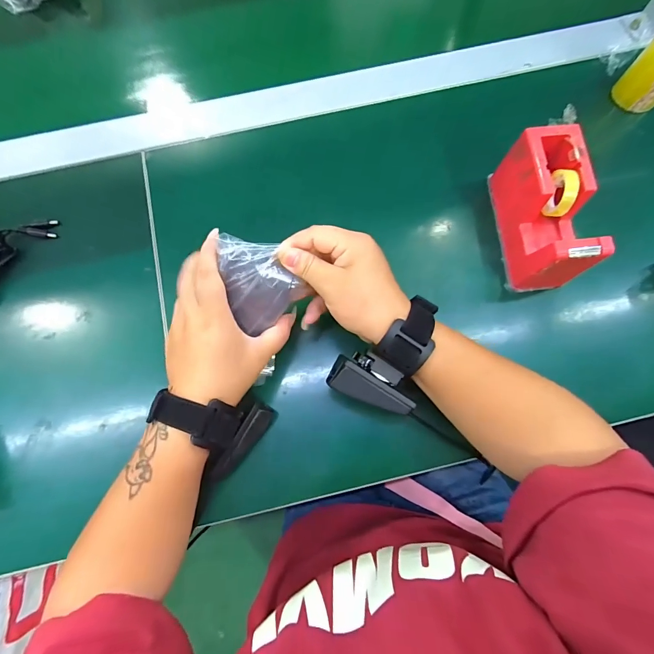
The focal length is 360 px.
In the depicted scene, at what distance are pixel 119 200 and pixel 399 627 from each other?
0.455m

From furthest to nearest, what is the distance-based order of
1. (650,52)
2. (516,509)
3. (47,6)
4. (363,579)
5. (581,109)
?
(47,6), (581,109), (650,52), (363,579), (516,509)

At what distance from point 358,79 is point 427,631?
0.533m

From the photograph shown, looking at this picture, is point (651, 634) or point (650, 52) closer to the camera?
point (651, 634)

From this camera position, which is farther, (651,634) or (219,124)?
(219,124)

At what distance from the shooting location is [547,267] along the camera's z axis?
0.311 metres

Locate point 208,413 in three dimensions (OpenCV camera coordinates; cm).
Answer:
(-8.5, 6.2, 25.6)

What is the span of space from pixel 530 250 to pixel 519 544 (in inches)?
9.67

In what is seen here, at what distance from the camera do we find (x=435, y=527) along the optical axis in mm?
385

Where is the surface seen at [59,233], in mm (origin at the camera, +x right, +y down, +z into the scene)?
(-287, -100, 383)

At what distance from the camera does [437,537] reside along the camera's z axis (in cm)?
37.5

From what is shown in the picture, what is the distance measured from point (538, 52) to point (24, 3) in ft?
2.156

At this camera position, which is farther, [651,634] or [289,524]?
[289,524]

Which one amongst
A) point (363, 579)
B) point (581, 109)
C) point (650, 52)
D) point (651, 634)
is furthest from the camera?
point (581, 109)

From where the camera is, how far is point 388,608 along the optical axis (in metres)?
0.241

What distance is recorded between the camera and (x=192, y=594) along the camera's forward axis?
86.2cm

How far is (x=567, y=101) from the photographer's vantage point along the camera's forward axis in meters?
0.449

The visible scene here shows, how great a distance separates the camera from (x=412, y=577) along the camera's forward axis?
0.249m

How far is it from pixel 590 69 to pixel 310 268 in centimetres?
44.7

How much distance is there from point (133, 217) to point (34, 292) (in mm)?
127

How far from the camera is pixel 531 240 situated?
336 millimetres

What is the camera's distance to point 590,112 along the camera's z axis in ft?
1.468

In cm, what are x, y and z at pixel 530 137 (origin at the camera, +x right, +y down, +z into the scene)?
(18.0, -16.8, 31.7)
